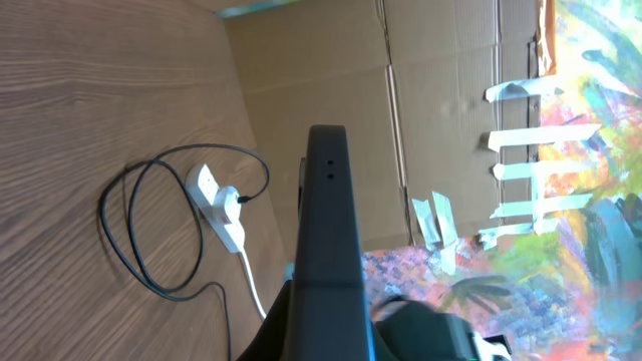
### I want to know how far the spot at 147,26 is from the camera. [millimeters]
The estimated depth of the spot at 147,26 from the camera is 516 mm.

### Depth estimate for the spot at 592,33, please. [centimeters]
The camera sees the spot at 592,33 at a depth of 90.7 cm.

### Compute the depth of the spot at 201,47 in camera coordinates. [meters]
The spot at 201,47 sits 0.716 m from the camera.

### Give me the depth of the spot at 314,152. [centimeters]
The spot at 314,152 is at a depth of 11.0 cm.

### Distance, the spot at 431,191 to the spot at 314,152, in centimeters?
The distance of the spot at 431,191 from the spot at 314,152 is about 102.5 cm.

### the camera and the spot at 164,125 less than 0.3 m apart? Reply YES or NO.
NO

